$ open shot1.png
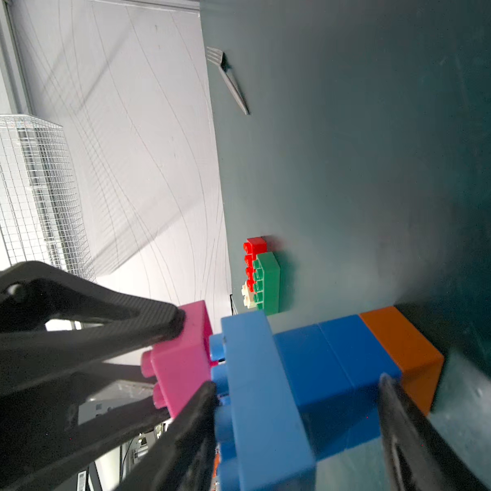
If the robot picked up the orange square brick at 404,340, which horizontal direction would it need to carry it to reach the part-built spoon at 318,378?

Left

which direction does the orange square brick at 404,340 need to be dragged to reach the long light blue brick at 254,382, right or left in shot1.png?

Left

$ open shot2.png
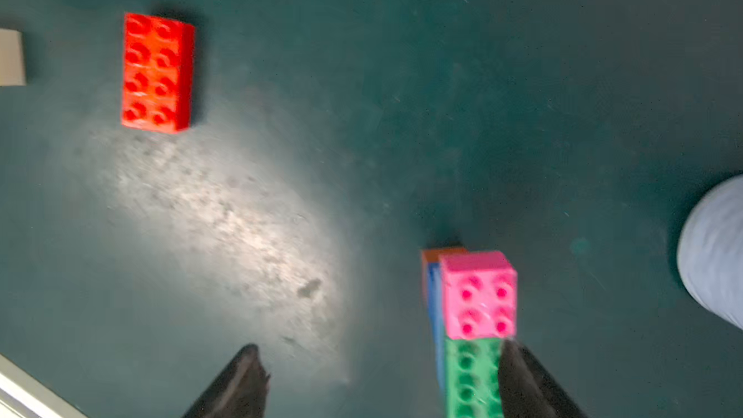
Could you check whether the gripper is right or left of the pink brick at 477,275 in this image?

Left

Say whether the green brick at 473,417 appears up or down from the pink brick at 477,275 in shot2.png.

Down

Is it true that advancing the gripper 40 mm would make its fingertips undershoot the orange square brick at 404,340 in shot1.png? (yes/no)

No

